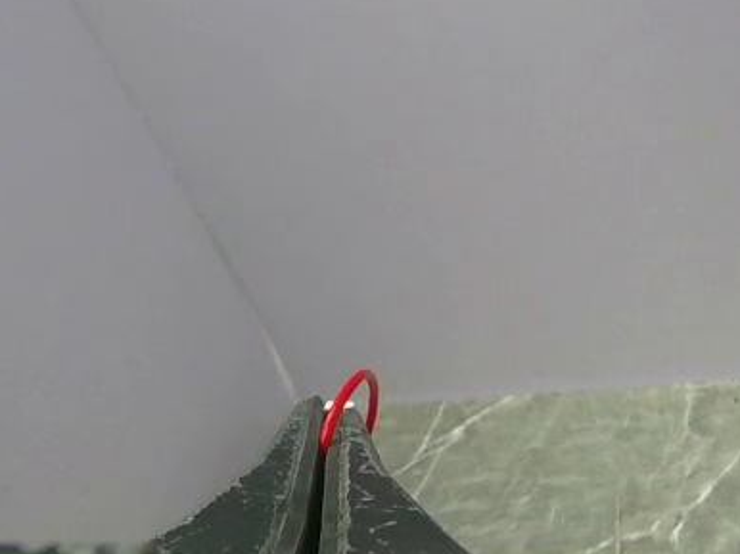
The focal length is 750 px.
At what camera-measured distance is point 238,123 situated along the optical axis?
0.61 meters

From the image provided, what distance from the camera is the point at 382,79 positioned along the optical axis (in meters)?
0.56

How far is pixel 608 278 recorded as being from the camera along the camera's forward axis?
2.038 ft

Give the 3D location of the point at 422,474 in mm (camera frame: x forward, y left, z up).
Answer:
(678, -48, -181)

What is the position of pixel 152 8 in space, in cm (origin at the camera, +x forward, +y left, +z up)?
(57.0, 16.2, 19.9)

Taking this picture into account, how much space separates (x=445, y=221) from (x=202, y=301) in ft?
0.74

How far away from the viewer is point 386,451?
0.71 meters

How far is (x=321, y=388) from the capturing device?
79.4 cm

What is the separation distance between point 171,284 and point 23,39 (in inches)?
8.39

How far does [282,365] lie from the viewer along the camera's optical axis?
78.2cm

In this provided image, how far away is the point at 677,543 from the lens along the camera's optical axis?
0.54 m

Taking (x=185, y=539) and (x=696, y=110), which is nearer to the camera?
(x=185, y=539)

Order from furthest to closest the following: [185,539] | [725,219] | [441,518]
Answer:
[441,518] > [725,219] > [185,539]

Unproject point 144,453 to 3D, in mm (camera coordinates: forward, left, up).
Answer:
(564, 172, -135)

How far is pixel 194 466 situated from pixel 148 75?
0.32 metres

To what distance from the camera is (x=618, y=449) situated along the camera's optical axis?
0.63 m

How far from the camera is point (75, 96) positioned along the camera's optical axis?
559mm

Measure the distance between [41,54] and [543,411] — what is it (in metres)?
0.51

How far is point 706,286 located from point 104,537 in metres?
0.50

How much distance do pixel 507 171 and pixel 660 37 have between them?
0.466 feet

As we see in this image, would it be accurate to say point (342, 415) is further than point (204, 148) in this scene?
No

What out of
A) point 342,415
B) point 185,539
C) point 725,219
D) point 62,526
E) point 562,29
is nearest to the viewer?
point 185,539

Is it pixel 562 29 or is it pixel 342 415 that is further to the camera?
pixel 562 29
